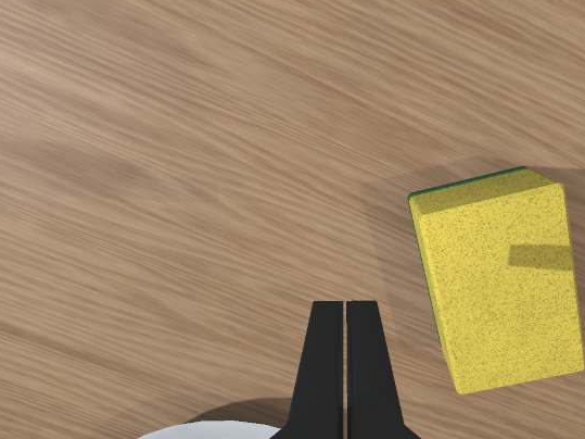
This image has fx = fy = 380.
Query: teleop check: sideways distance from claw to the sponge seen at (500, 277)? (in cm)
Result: right: 7.8
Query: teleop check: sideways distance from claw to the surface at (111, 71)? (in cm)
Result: left: 12.7
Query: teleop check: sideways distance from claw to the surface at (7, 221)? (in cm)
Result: left: 20.3
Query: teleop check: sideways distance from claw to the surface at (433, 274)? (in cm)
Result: right: 4.4
